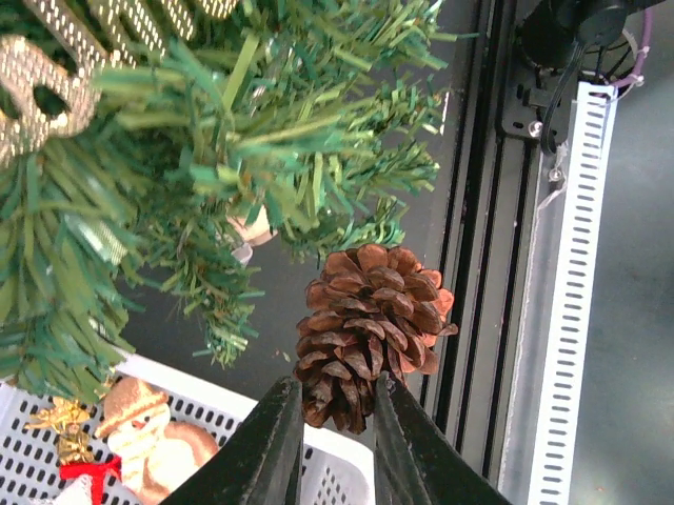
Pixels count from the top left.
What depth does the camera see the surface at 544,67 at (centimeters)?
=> 40.2 cm
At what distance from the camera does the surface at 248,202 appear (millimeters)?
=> 74 mm
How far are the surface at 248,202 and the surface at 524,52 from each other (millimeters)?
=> 428 mm
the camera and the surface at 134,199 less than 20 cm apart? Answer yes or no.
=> yes
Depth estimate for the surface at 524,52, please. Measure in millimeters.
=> 402 mm
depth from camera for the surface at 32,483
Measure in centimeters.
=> 35.0 cm
